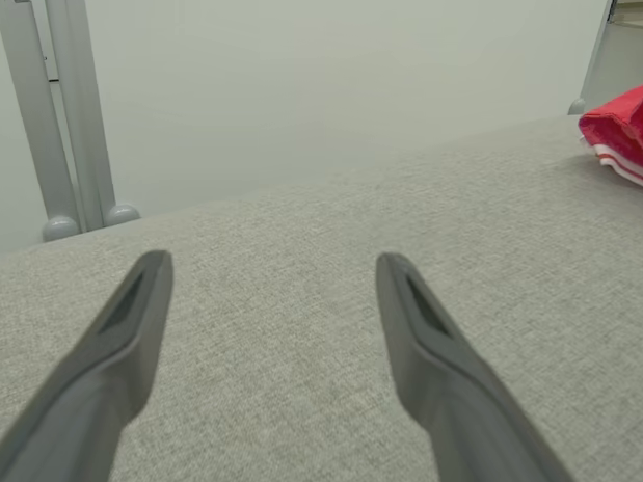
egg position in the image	Not in this picture.
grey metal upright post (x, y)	(51,61)
